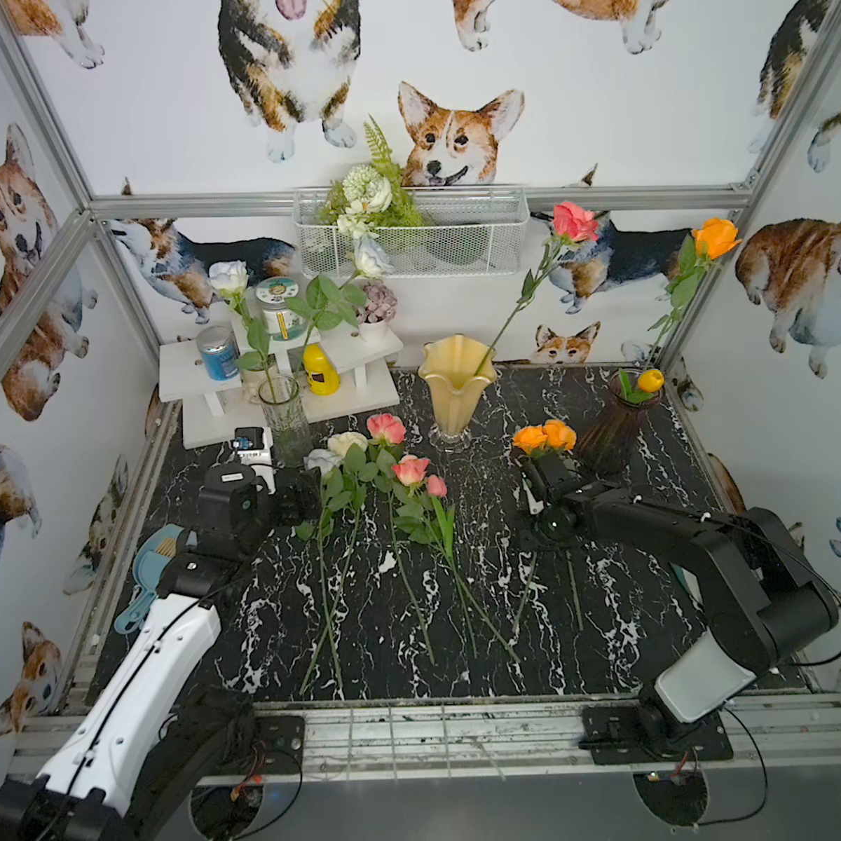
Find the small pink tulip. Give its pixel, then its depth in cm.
(438, 488), 99.5 cm
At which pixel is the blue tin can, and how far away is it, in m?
(219, 345), 0.954 m
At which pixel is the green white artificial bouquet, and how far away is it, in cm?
(373, 199), 79.0 cm
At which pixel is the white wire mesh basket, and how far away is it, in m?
(463, 230), 0.863 m
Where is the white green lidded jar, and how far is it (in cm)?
(281, 323), 93.5 cm
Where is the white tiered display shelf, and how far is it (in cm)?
(213, 408), 112.4 cm
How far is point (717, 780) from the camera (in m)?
0.726
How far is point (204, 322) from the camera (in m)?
1.171
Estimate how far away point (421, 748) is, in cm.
75.4
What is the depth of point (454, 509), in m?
0.994
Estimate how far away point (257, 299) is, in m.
0.917
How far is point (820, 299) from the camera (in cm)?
83.4
